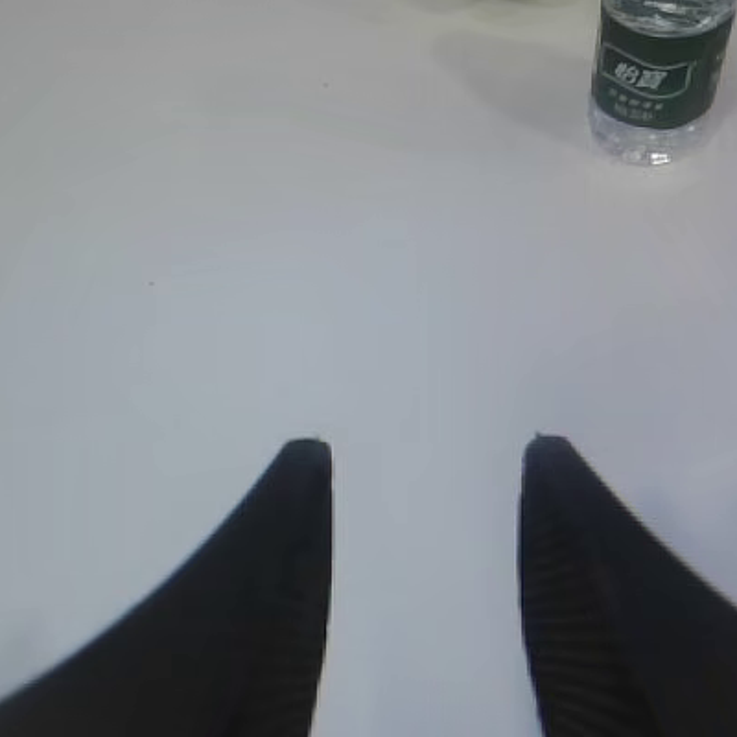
The bottle, relative to the gripper: left side or right side? Use a full sentence.
To reach the bottle, the hand has to go right.
how far till the fingertips are even with the bottle
I need it in cm. Use a full sentence.
The remaining forward travel before the fingers are even with the bottle is 30.1 cm.
